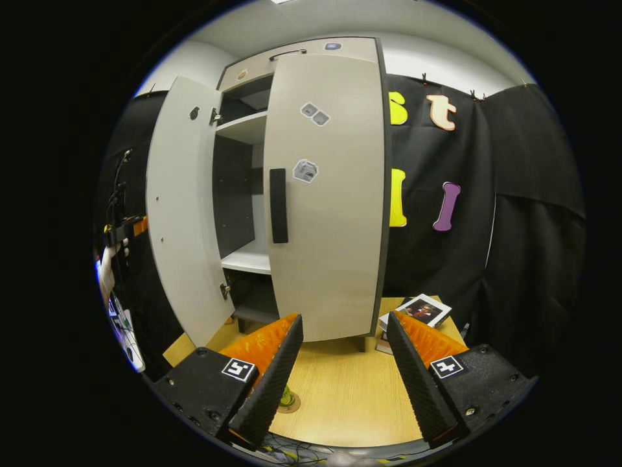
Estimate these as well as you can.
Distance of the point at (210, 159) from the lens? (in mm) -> 463mm.
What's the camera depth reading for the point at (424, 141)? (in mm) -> 784mm.
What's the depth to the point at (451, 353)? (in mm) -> 63mm.
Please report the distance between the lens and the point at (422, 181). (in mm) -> 848mm.
